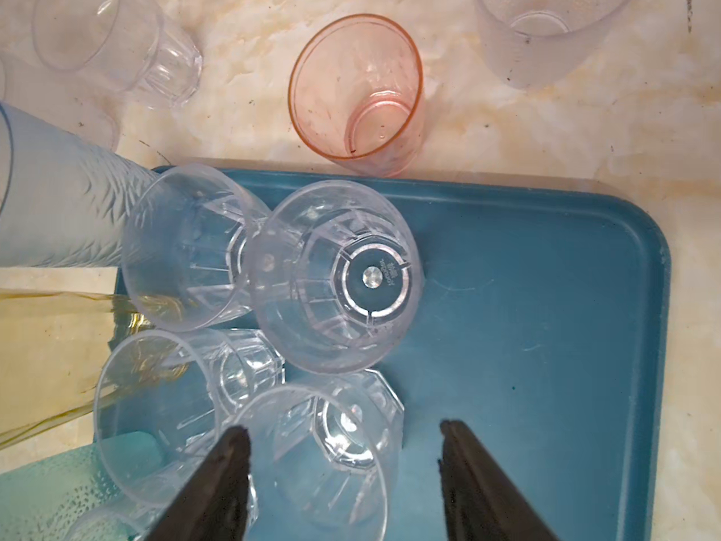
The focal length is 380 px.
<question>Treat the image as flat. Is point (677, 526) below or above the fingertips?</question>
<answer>below</answer>
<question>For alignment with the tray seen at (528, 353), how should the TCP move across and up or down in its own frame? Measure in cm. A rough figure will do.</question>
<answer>right: 11 cm, then down: 7 cm</answer>
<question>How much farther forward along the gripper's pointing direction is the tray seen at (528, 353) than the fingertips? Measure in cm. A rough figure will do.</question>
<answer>approximately 12 cm</answer>
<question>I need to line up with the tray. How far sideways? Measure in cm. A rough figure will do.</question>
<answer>right: 11 cm</answer>
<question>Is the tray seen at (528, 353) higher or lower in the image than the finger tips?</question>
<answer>higher</answer>
